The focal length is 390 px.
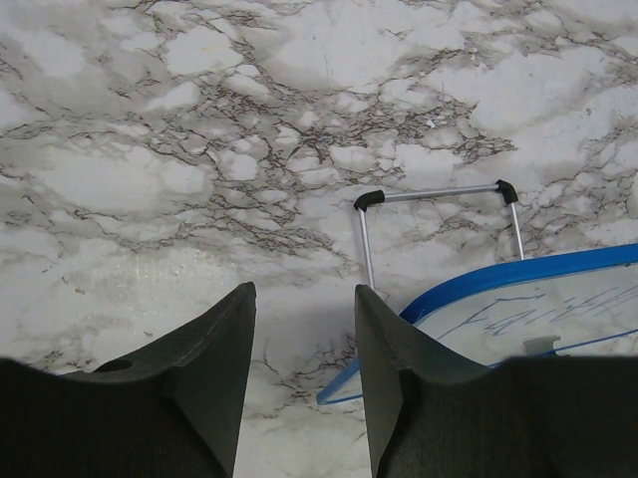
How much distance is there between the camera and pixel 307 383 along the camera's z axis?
0.963 feet

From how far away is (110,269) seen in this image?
0.270 meters

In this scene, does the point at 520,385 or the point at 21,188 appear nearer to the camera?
the point at 520,385

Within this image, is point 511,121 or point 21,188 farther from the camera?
point 511,121

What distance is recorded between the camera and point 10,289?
25.4cm

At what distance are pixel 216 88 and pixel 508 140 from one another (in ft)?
0.878

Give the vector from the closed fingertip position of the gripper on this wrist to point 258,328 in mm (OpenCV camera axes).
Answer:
(-40, 44, 141)

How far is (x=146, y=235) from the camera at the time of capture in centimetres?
27.8

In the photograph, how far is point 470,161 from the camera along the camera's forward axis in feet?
1.159

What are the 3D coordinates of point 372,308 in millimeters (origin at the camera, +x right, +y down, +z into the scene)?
(15, 19, 115)

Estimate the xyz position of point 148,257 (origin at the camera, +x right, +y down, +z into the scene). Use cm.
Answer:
(-12.4, 1.0, 27.7)

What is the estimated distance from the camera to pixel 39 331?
25.5cm

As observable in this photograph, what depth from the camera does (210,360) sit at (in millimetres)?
90

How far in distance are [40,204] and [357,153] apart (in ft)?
0.774

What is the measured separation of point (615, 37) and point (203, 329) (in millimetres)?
532

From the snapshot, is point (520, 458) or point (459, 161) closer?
point (520, 458)

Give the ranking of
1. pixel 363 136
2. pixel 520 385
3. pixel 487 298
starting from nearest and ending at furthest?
pixel 520 385 < pixel 487 298 < pixel 363 136

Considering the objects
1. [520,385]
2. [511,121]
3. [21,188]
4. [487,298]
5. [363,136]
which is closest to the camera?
[520,385]

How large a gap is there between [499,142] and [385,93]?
120mm

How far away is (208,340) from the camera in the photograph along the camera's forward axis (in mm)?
92

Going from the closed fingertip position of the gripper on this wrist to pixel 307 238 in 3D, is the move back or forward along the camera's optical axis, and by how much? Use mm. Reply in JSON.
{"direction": "forward", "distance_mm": 158}

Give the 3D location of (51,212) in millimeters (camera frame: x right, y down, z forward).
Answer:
(-186, -21, 265)

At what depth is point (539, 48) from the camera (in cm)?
39.1

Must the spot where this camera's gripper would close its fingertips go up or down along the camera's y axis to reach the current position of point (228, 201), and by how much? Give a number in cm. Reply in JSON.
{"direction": "up", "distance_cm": 5.1}

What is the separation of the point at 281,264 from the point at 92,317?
135 millimetres

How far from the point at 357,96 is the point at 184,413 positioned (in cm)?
31.0

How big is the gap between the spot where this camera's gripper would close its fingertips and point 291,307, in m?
0.152
